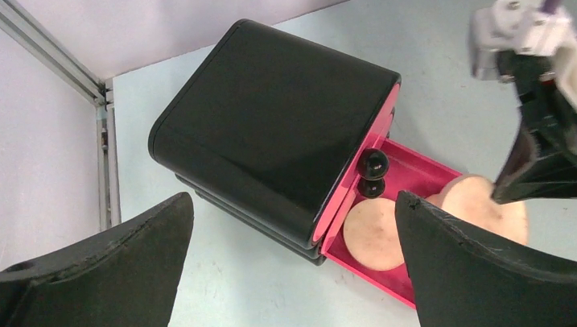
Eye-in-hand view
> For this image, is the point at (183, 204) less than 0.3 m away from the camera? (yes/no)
Yes.
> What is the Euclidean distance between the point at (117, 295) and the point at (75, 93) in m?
0.656 m.
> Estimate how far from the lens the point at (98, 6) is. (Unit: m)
0.530 m.
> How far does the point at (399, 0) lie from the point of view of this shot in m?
0.608 m.
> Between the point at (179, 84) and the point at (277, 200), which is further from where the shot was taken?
The point at (179, 84).
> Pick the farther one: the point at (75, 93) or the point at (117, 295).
The point at (75, 93).
